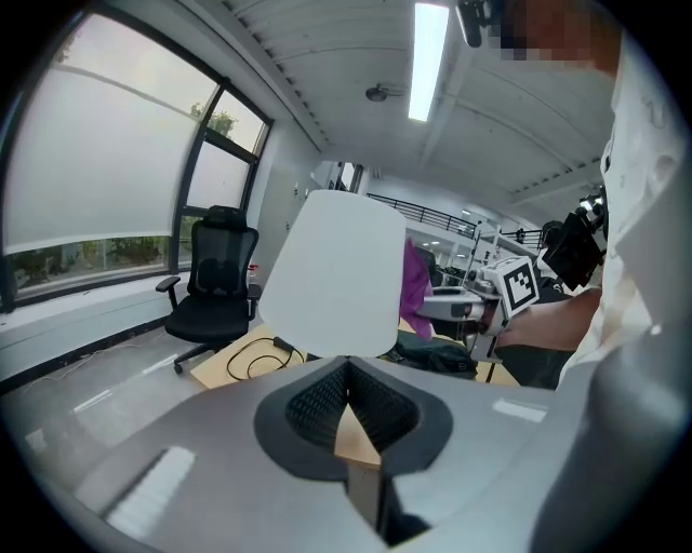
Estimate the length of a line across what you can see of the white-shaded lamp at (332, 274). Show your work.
Actual size ~ 15.3 cm
Endpoints: (273, 266), (401, 284)
Size in pixels = sqrt((401 - 273)**2 + (284 - 266)**2) = 129 px
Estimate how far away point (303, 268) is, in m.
0.172
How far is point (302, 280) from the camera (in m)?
0.170
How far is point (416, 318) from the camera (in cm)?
22.1
